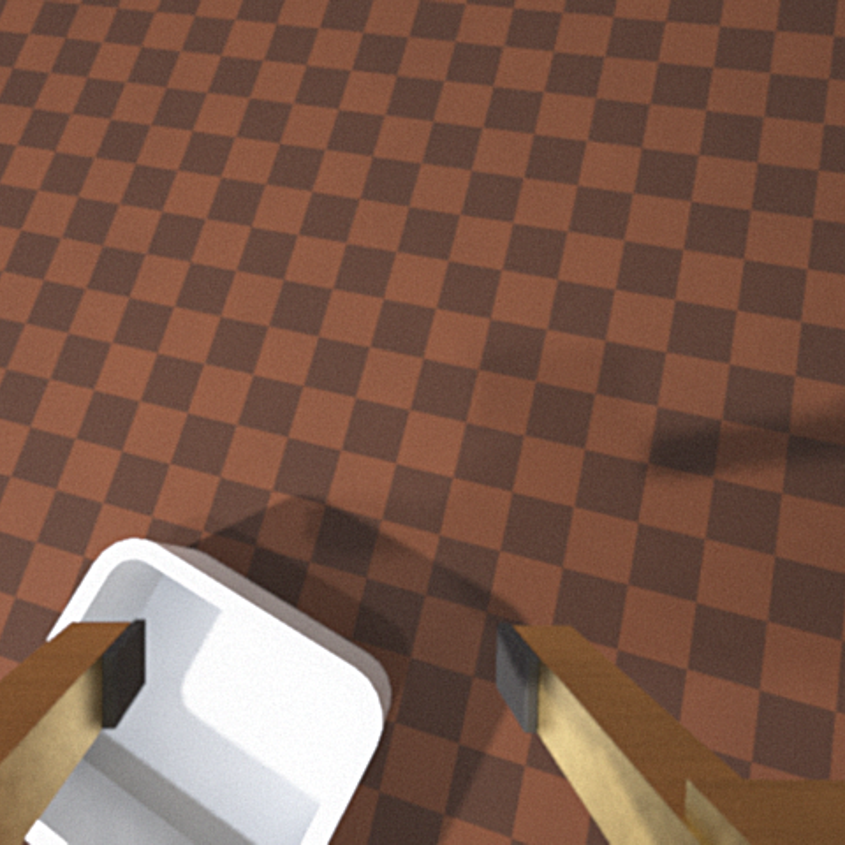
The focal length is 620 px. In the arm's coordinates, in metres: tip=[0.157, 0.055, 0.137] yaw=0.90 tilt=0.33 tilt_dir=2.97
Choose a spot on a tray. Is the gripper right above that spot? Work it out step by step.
Tray: at (217, 713)
Going straight down, the gripper lands at: (375, 624)
Offset right in the image ≈ -0.061 m
Offset up in the image ≈ -0.033 m
Image right, in the arm's axes = (cos(yaw), sin(yaw)) = (cos(0.90), sin(0.90)) = (0.622, 0.783)
Image up, in the arm's axes = (-sin(yaw), cos(yaw)) = (-0.783, 0.622)
Move = offset right * image right + offset up * image up = -0.061 * (0.622, 0.783) + (-0.033) * (-0.783, 0.622) = (-0.012, -0.068) m
New position = tip + move = (0.157, 0.055) + (-0.012, -0.068) = (0.145, -0.013) m
Distance to move = sqrt((-0.012)^2 + (-0.068)^2) = 0.069 m
Lined up (within 0.02 m)? 0.069 >= 0.02, so no
